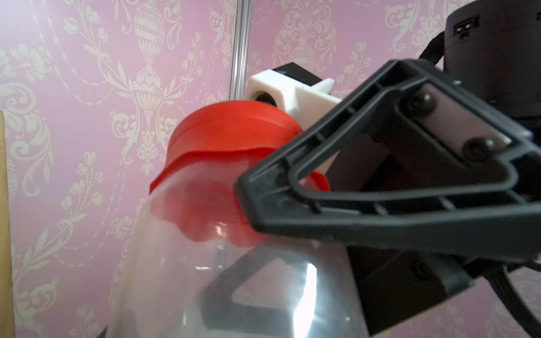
**Camera-to-point at (152, 126) range?**
Approx. 556 mm

**Camera-to-point at (451, 167) range?**
Approx. 88 mm

**Camera-to-point at (478, 106) range?**
Approx. 94 mm

**Camera-to-point at (36, 97) range?**
Approx. 346 mm

**Camera-to-point at (87, 239) range?**
Approx. 444 mm

**Camera-to-point at (305, 320) range?**
Approx. 57 mm

